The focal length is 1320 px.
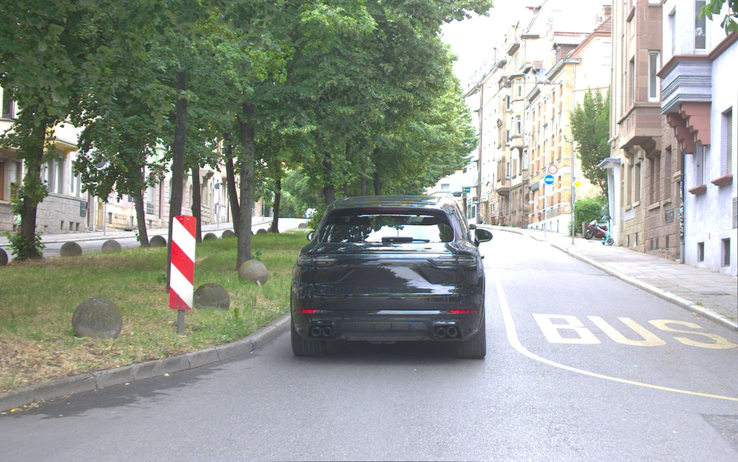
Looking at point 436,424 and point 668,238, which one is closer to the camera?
point 436,424

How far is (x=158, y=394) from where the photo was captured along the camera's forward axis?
10937 mm

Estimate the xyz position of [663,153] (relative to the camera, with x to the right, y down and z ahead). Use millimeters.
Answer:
(9937, -2433, 44094)

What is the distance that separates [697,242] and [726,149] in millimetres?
4783

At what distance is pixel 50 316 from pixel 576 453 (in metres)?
7.62

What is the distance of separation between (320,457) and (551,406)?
297 cm

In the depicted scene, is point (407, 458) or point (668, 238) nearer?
point (407, 458)

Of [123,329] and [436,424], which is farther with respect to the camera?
[123,329]

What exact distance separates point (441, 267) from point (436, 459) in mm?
4173

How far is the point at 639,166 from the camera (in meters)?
52.5

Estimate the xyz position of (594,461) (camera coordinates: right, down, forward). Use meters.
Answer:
(1.44, 1.48, 8.34)

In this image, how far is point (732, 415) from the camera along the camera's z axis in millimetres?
10320

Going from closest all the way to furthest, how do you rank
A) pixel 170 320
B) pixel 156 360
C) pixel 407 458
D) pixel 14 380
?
pixel 407 458, pixel 14 380, pixel 156 360, pixel 170 320

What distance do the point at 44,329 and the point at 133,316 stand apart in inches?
68.7

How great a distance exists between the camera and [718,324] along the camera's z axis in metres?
18.6

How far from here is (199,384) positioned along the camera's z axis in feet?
38.3

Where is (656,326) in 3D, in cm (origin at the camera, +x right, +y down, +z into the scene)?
(392, 135, 1780)

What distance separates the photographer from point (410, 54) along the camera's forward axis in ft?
83.5

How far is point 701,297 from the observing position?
2311cm

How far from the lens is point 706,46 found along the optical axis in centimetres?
3370

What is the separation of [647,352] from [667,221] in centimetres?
3015

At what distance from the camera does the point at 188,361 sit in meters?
12.5

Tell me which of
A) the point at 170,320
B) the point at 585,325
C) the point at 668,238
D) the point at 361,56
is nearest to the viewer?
the point at 170,320
